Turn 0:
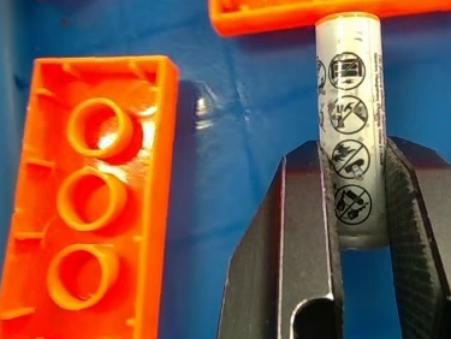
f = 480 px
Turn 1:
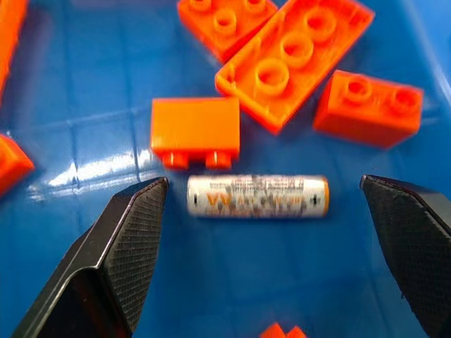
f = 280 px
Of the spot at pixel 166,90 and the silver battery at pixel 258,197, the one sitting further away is the spot at pixel 166,90.
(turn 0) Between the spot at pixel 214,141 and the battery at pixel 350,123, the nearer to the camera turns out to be the battery at pixel 350,123.
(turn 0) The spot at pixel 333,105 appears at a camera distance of 0.094 meters.
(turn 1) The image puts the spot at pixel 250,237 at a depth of 0.101 meters.
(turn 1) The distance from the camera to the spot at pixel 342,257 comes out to 0.099 meters.
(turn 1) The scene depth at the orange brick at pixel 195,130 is 0.094 meters.
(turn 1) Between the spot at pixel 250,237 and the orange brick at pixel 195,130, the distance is 0.043 meters.
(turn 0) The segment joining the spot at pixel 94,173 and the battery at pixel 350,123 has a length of 0.054 meters.
